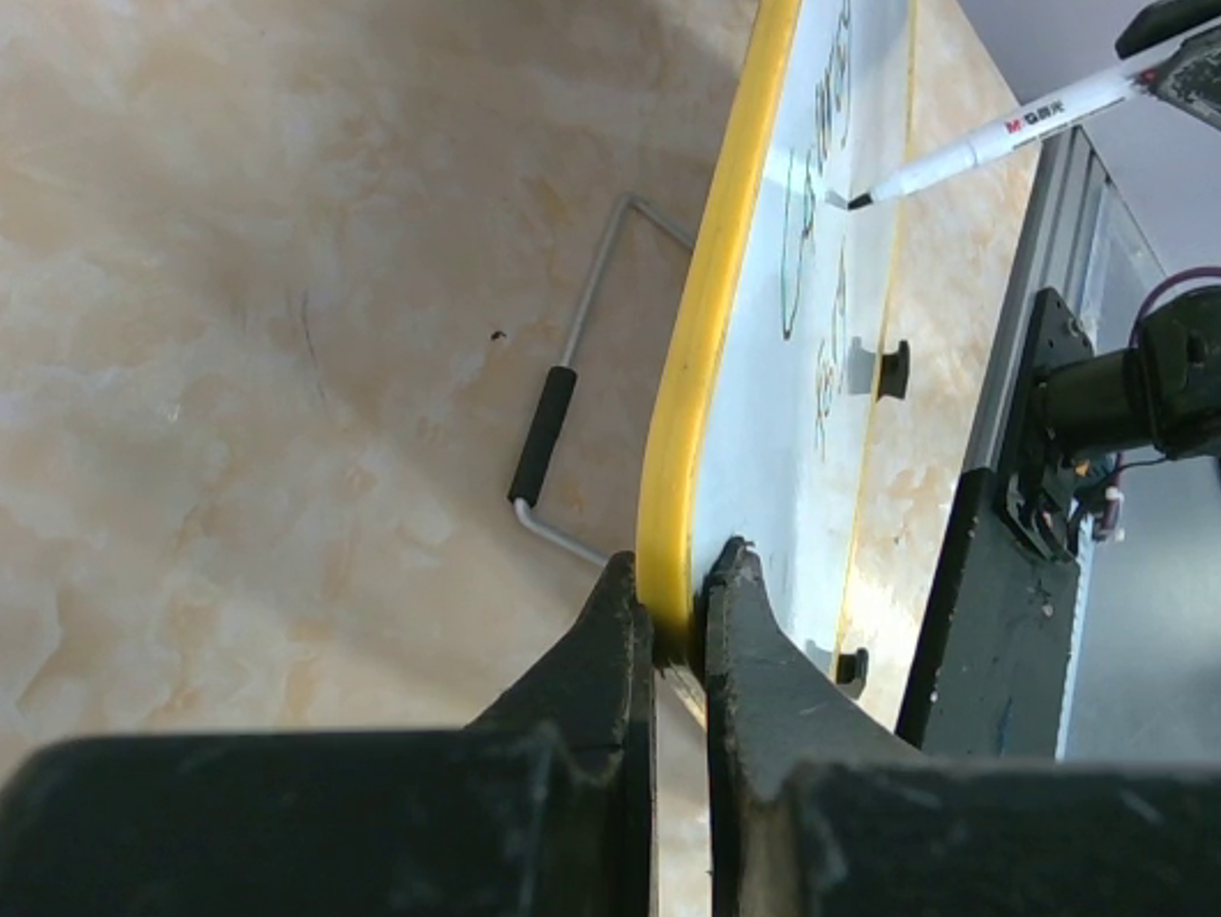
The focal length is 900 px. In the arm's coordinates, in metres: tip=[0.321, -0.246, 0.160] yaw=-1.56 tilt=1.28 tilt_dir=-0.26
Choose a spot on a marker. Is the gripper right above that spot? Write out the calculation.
Marker: at (1100, 91)
Where the gripper would land: (365, 642)
Gap right in the image ≈ 0.115 m
Gap up in the image ≈ 0.137 m
Image right, in the arm's axes = (cos(yaw), sin(yaw)) = (cos(-1.56), sin(-1.56)) = (0.011, -1.000)
Image up, in the arm's axes = (-sin(yaw), cos(yaw)) = (1.000, 0.011)
Move = gap right × image right + gap up × image up = 0.115 × (0.011, -1.000) + 0.137 × (1.000, 0.011) = (0.138, -0.113) m
New position = tip + move = (0.321, -0.246) + (0.138, -0.113) = (0.459, -0.359) m
Length of the move = √(0.138² + (-0.113)²) = 0.178 m
Lined up (within 0.02 m)? 0.178 ≥ 0.02, so no
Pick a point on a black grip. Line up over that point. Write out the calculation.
Black grip: at (558, 388)
Where the gripper would land: (365, 642)
Gap right in the image ≈ 0.057 m
Gap up in the image ≈ 0.089 m
Image right, in the arm's axes = (cos(yaw), sin(yaw)) = (cos(-1.56), sin(-1.56)) = (0.011, -1.000)
Image up, in the arm's axes = (-sin(yaw), cos(yaw)) = (1.000, 0.011)
Move = gap right × image right + gap up × image up = 0.057 × (0.011, -1.000) + 0.089 × (1.000, 0.011) = (0.090, -0.056) m
New position = tip + move = (0.321, -0.246) + (0.090, -0.056) = (0.411, -0.302) m
Length of the move = √(0.090² + (-0.056)²) = 0.106 m
Lined up before moving (within 0.02 m)? 0.106 ≥ 0.02, so no
